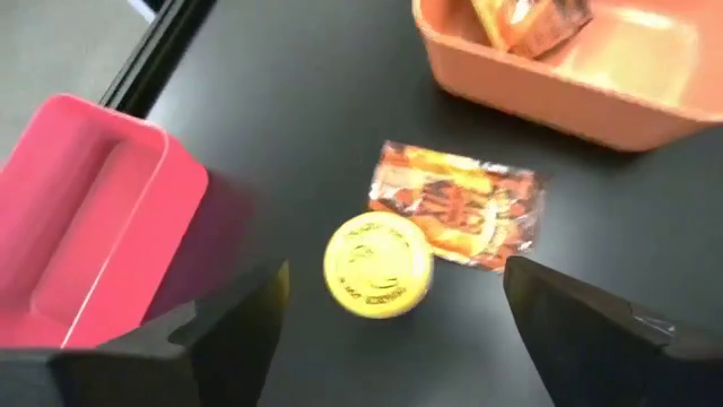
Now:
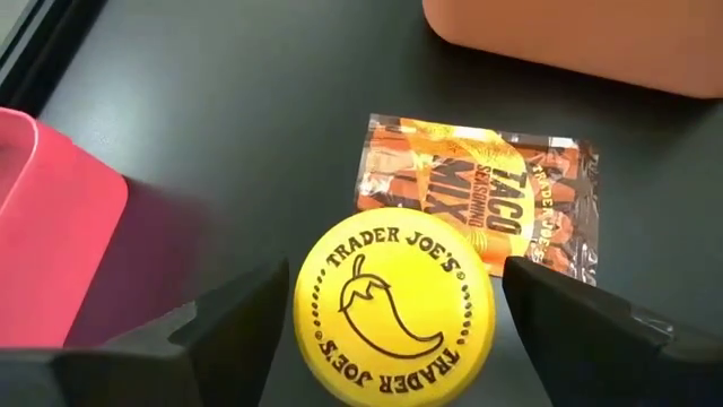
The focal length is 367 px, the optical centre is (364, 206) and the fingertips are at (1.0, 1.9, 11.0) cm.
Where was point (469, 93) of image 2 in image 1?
[459, 129]
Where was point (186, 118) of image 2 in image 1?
[251, 125]
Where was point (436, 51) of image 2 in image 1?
[439, 96]
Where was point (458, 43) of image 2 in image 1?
[455, 94]
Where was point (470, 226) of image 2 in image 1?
[446, 227]
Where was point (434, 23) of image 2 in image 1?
[437, 79]
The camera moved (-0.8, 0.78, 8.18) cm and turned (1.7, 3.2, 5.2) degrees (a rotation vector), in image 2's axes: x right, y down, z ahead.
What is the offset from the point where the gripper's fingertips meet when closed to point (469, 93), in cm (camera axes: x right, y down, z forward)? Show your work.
In image 1: (459, 129)
Lens distortion: small
With the camera's turn undone = (459, 129) rotated by (-1.7, -3.2, -5.2) degrees = (430, 134)
Parallax in y = 134 - 93 = 41 px
Pixels from centre = 134 - 206 = -72 px
Depth = (focal length * move down - pixels from centre * move ahead) / parallax = (367 * 0.78 - (-72) * 8.18) / 41 = (286.26 - (-588.96)) / 41 = 875.22 / 41 = 21.3 cm
Right of the camera = (x - centre x) * depth / focal length = (469 - 364) * 21.3 / 367 = 6.1 cm
Down from the camera = (y - centre y) * depth / focal length = (93 - 206) * 21.3 / 367 = -6.6 cm
Offset = (right, down, depth) - fingertips = (6.1, -6.6, 21.3) - (1.0, 1.9, 11.0) = (5.1, -8.5, 10.3) cm
Would closing now pinch that exact spot? no
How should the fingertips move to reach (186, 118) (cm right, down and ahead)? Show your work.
In image 1: (251, 125)
Lens distortion: small
With the camera's turn undone = (251, 125) rotated by (-1.7, -3.2, -5.2) degrees = (222, 146)
Parallax in x = 222 - 186 = 36 px
Pixels from centre = 222 - 364 = -142 px
Depth = (focal length * move right - pixels from centre * move ahead) / parallax = (367 * (-0.8) - (-142) * 8.18) / 36 = (-293.6 - (-1161.56)) / 36 = 867.96 / 36 = 24.1 cm
Right of the camera ≈ -11.8 cm
Down from the camera ≈ -5.9 cm
Offset = (right, down, depth) - fingertips = (-11.8, -5.9, 24.1) - (1.0, 1.9, 11.0) = (-12.8, -7.8, 13.1) cm
Would closing now pinch that exact spot? no
